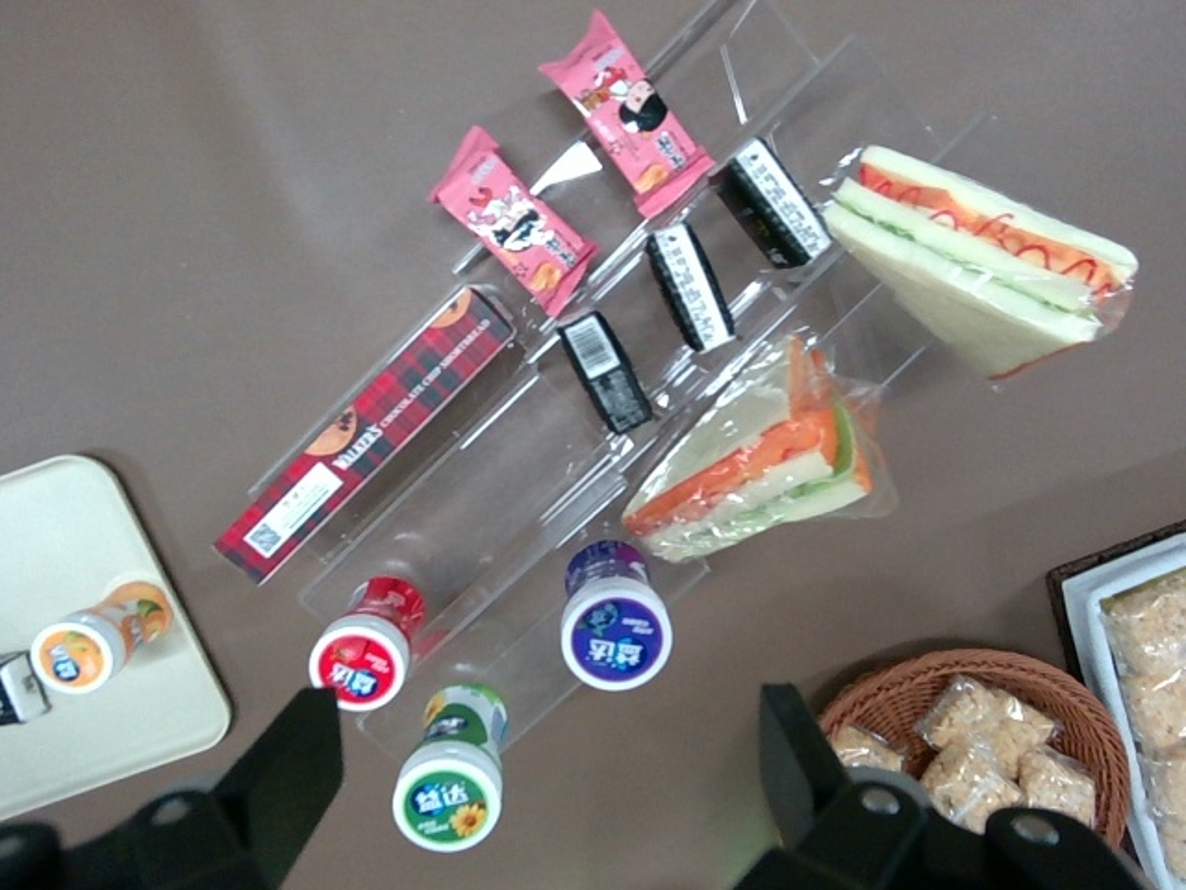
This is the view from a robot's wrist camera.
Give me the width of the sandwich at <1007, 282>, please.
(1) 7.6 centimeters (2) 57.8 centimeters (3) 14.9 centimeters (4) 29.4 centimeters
(1) 7.6 centimeters
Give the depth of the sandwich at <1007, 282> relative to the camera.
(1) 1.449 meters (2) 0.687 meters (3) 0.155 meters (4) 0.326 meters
(4) 0.326 meters
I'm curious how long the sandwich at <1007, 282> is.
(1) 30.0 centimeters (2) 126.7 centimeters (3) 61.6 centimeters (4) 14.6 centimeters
(4) 14.6 centimeters
